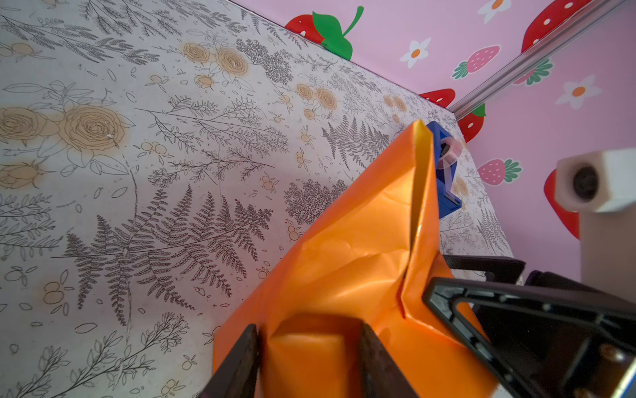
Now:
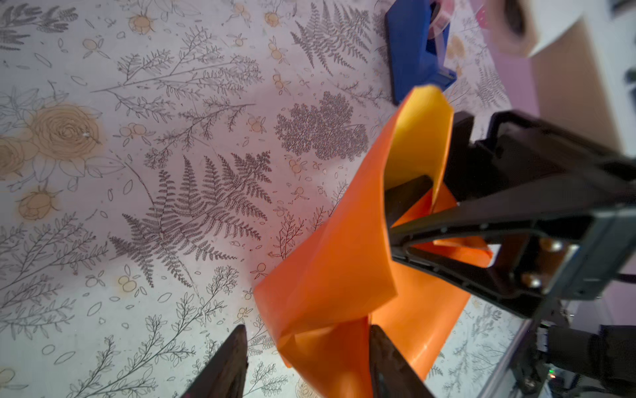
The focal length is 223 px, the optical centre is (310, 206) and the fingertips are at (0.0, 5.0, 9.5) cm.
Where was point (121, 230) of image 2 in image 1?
[86, 231]
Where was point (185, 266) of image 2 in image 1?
[131, 297]
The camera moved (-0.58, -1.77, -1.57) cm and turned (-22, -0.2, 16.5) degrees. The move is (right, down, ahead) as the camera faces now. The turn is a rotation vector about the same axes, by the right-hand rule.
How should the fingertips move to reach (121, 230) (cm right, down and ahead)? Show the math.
Same point in image 1: (86, 231)
Lens distortion: small
With the camera's turn undone = (86, 231) rotated by (22, 0.2, -16.5) degrees = (96, 208)
Shift in x = 96 - 121 = -25 px
Pixels from centre = 96 - 310 = -214 px
Depth = (focal length * move right - pixels from centre * move ahead) / shift = (223 * (-0.58) - (-214) * (-1.57)) / (-25) = (-129.34 - 335.98) / (-25) = -465.32 / (-25) = 18.6 cm
Right of the camera = (x - centre x) * depth / focal length = (121 - 310) * 18.6 / 223 = -15.8 cm
Down from the camera = (y - centre y) * depth / focal length = (230 - 206) * 18.6 / 223 = 2.0 cm
Offset = (right, down, depth) - fingertips = (-15.8, 2.0, 18.6) - (0.0, 5.0, 9.5) = (-15.8, -3.0, 9.1) cm
If I closed now, would that point be between the fingertips? no
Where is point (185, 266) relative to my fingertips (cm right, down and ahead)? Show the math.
Same point in image 1: (131, 297)
Lens distortion: small
With the camera's turn undone = (131, 297) rotated by (22, 0.2, -16.5) degrees = (170, 248)
Shift in y = 248 - 266 = -18 px
Pixels from centre = 248 - 206 = 42 px
Depth = (focal length * move down - pixels from centre * move ahead) / shift = (223 * (-1.77) - 42 * (-1.57)) / (-18) = (-394.71 - (-65.94)) / (-18) = -328.77 / (-18) = 18.3 cm
Right of the camera ≈ -10.2 cm
Down from the camera ≈ 4.6 cm
Offset = (right, down, depth) - fingertips = (-10.2, 4.6, 18.3) - (0.0, 5.0, 9.5) = (-10.2, -0.4, 8.8) cm
If I closed now, would that point be between the fingertips? no
